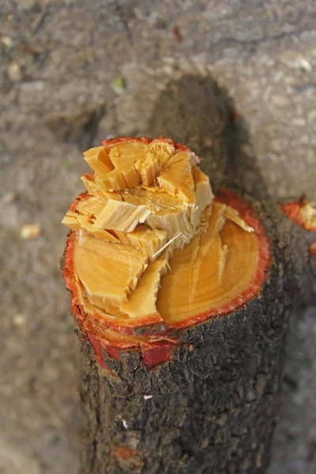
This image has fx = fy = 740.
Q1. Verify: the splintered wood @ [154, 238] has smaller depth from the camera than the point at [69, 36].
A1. yes

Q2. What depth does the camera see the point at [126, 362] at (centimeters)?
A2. 44.7 centimeters

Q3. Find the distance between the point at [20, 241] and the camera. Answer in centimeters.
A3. 64.8 centimeters

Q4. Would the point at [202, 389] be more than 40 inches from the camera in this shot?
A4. no

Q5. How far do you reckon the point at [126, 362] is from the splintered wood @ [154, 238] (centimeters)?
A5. 7.7 centimeters

